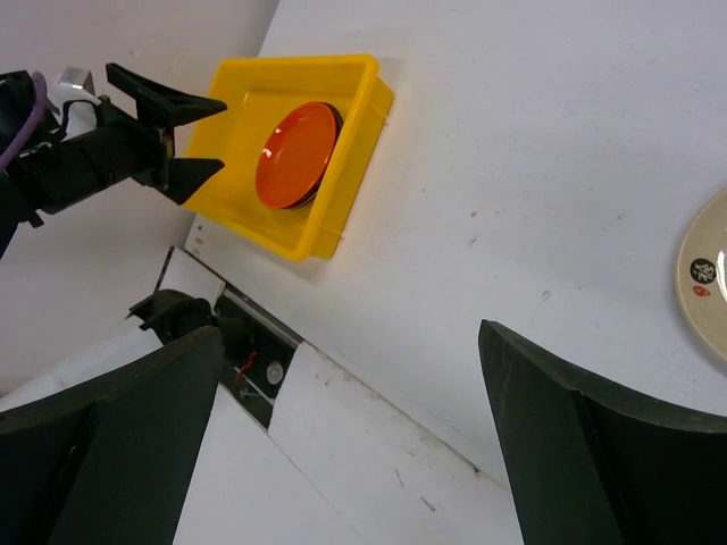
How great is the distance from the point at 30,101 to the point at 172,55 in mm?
397

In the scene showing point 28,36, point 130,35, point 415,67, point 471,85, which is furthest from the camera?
point 130,35

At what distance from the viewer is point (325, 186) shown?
19.38 inches

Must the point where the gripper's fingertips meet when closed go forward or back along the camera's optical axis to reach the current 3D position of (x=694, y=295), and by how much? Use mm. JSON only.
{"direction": "forward", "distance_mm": 152}

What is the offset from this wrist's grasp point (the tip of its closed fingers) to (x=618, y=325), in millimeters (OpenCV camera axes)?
(196, 18, 187)

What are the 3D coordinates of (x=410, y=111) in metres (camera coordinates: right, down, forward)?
(0.052, -0.189, 0.515)

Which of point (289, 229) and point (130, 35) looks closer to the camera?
point (289, 229)

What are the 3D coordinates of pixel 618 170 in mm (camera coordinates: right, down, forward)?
(203, -84, 358)

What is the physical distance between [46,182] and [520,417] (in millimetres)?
413

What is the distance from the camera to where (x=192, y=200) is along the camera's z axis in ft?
2.334

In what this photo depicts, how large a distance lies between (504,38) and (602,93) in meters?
0.129

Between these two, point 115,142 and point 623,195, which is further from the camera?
point 115,142

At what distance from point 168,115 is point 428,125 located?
0.271 meters

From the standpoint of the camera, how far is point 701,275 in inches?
11.94

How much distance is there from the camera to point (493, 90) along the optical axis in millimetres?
449

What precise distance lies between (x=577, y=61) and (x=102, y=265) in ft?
2.443

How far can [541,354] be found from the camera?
109 millimetres

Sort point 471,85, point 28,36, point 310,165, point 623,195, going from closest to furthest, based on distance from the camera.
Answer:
point 623,195, point 471,85, point 310,165, point 28,36

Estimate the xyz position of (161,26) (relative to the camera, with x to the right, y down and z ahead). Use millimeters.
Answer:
(-320, -392, 697)

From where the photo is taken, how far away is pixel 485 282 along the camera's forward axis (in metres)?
0.414

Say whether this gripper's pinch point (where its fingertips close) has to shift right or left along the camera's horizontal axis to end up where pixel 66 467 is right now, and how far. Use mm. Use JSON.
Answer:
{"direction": "left", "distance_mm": 44}

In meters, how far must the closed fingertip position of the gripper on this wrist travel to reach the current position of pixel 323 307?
0.398

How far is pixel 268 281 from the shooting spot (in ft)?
2.042

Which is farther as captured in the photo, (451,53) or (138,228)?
(138,228)

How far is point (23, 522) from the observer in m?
0.065

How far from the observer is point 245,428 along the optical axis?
0.592 meters

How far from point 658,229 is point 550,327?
0.354 ft
